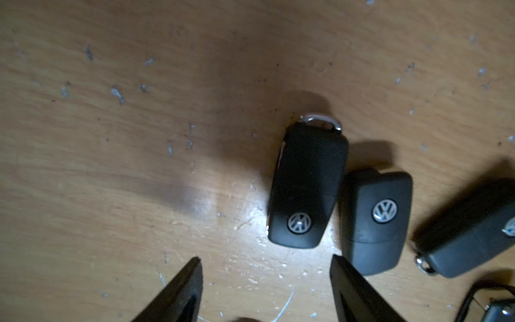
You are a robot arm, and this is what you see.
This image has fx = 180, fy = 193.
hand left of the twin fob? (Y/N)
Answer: Y
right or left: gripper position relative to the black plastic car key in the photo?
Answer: left
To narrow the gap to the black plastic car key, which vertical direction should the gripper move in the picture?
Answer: up
